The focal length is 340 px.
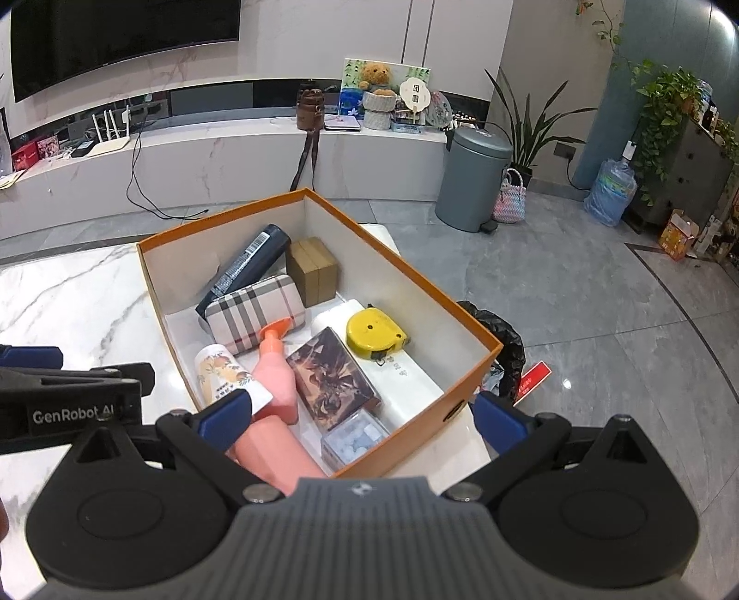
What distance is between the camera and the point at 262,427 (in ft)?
0.800

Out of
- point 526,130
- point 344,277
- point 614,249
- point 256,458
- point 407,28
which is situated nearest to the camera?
point 256,458

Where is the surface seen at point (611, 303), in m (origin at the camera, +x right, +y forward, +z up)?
(1.039, 1.184, 0.034)

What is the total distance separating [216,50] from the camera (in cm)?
103.9

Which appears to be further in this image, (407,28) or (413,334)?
(407,28)

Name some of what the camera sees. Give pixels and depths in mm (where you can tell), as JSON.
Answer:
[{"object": "dark bottle", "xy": [244, 267], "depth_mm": 360}, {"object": "orange box", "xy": [467, 369]}]

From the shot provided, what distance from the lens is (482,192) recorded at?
4.107ft

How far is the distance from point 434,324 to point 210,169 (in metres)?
1.269

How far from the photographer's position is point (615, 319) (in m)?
1.118

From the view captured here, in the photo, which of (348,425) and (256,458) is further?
(348,425)

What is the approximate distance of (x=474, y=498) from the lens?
0.182ft

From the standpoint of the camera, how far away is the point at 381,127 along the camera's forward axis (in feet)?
4.298

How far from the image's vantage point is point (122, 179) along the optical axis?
111.6cm

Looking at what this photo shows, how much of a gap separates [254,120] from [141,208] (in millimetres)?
630

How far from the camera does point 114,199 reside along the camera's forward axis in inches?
45.82

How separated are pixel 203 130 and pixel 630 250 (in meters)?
2.313

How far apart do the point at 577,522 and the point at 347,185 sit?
4.818 feet

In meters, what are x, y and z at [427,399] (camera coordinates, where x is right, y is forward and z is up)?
(0.059, 0.311, -0.082)
